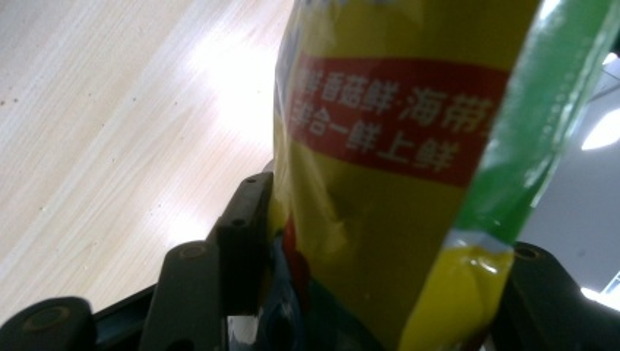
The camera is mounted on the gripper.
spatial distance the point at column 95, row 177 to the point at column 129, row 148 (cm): 2.8
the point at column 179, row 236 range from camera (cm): 33.8
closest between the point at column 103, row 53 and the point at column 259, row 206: point at column 259, row 206
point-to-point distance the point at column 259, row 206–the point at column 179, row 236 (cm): 28.4
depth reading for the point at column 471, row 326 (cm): 5.9
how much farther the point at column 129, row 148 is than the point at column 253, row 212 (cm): 13.6
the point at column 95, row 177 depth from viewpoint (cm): 21.0
